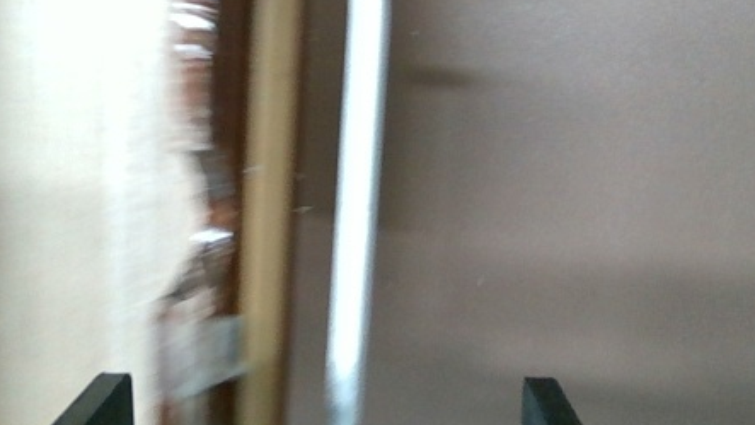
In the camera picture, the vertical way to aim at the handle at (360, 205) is up.
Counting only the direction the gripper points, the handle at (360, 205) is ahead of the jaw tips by 4cm.
